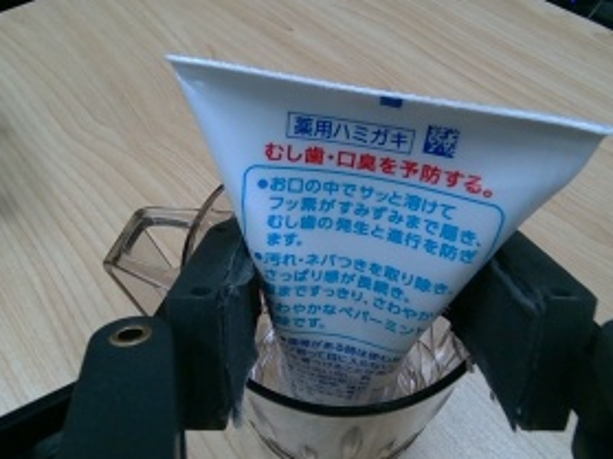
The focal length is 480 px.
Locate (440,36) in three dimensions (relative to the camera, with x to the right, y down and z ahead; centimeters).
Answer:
(9.7, -14.0, 34.4)

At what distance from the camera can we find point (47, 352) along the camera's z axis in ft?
0.685

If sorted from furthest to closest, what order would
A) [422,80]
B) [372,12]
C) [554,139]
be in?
[372,12] > [422,80] > [554,139]

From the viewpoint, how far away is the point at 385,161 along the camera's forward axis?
0.067 m

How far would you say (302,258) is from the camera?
3.12 inches

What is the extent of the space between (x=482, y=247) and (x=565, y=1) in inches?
70.18

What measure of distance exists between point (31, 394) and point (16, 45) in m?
0.272

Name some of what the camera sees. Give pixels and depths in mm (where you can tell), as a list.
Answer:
- toothpaste tube [372, 218]: 73 mm
- clear cup [339, 424]

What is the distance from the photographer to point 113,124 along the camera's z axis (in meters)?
0.296

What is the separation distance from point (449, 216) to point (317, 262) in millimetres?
23

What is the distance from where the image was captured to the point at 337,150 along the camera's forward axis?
6.7cm

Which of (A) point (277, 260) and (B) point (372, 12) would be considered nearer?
(A) point (277, 260)

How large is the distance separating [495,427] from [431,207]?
0.150 m

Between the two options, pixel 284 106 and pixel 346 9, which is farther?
pixel 346 9

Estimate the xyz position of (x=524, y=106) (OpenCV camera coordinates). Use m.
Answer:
(0.136, -0.077, 0.295)

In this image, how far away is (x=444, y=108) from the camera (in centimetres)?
6.0

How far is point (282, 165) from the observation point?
70 millimetres

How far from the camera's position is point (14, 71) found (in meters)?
0.334
